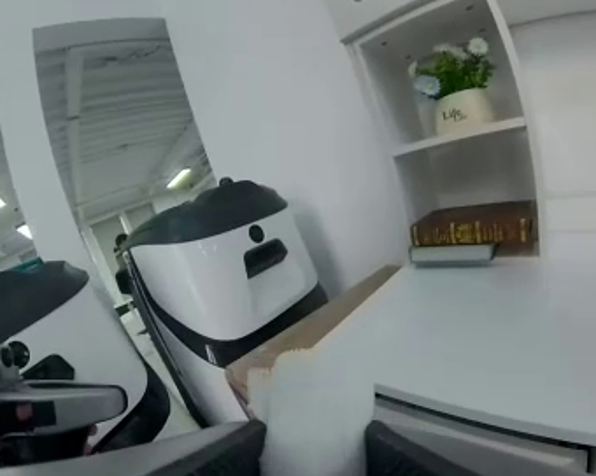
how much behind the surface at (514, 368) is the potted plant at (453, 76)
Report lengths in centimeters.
24.2 centimeters.
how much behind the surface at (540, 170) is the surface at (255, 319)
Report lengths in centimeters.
36.6 centimeters.
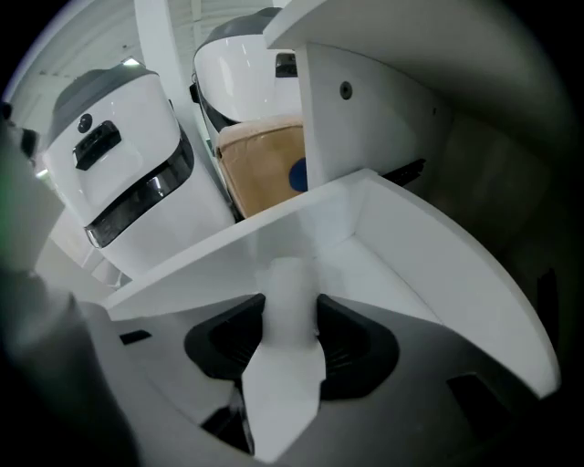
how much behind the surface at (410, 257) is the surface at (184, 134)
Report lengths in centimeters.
27.7 centimeters.
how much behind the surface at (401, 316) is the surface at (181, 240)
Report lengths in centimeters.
33.0 centimeters.
